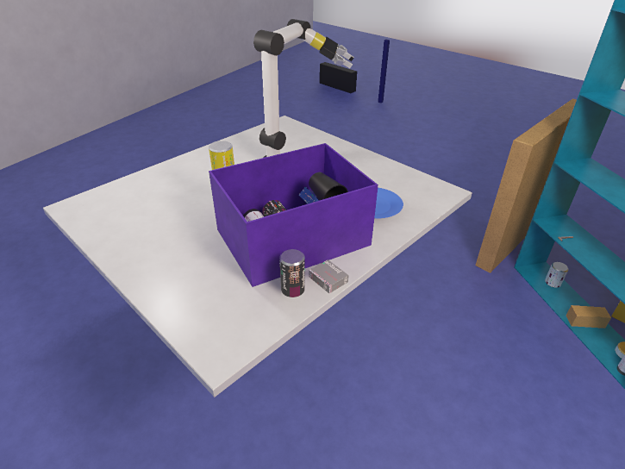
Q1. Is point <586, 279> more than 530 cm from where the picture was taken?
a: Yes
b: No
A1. b

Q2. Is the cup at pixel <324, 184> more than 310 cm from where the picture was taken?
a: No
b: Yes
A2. a

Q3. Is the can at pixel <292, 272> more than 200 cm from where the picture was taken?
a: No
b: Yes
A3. a

